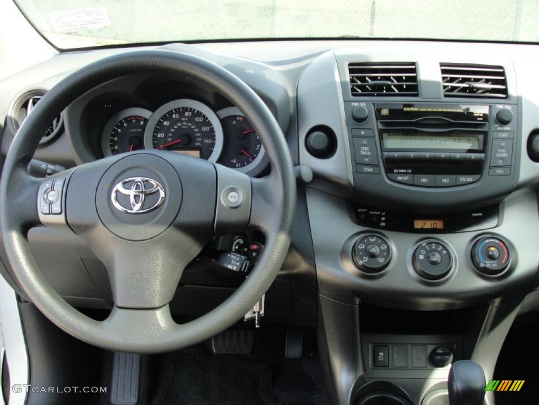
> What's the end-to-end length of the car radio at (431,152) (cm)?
Roughly 24.0 cm
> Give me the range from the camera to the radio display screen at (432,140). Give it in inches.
Roughly 41.0 in
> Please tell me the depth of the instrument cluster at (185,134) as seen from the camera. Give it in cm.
Roughly 111.2 cm
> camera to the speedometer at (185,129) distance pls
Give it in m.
Roughly 1.115 m
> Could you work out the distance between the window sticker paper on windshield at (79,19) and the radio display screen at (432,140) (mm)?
Roughly 670 mm
